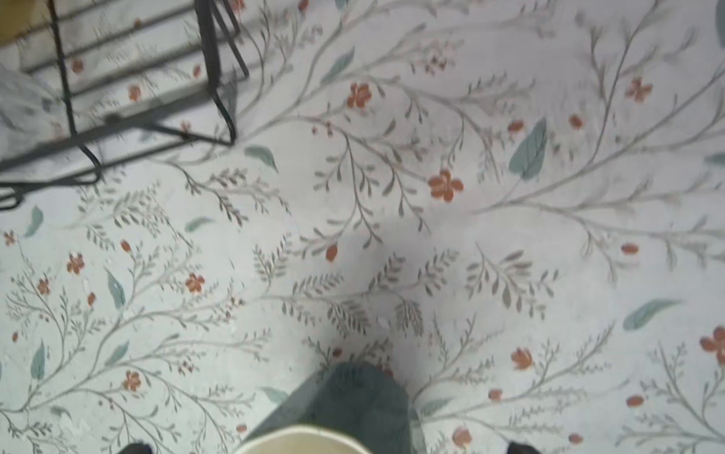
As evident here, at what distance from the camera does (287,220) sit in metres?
0.252

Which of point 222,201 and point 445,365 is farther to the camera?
point 222,201

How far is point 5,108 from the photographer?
8.76 inches

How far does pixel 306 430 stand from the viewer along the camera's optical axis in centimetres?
13.0

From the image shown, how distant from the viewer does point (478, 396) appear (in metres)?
0.231

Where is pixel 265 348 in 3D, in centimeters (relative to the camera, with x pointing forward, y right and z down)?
(25.2, -6.7, 7.8)

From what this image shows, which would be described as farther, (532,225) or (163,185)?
(163,185)

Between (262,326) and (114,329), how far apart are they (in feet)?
0.396

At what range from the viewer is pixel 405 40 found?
0.799 ft

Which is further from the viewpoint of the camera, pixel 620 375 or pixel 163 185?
pixel 163 185

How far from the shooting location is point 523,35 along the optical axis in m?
0.234

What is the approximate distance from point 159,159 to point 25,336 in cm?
18.0

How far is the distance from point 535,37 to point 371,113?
99 millimetres

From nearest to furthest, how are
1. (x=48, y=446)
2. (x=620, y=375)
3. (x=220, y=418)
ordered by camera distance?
(x=620, y=375) < (x=220, y=418) < (x=48, y=446)

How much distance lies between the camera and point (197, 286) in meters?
0.261

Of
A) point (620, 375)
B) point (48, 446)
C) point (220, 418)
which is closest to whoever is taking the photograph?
point (620, 375)

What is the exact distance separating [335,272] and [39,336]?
9.82 inches

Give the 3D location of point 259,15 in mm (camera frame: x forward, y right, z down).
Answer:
(259, -70, -132)

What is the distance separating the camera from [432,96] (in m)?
0.240

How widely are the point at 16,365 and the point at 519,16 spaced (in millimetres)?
435

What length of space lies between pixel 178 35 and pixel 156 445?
0.279 meters

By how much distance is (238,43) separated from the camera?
0.856 ft

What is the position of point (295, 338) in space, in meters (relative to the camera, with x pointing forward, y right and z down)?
(0.249, -0.045, 0.070)
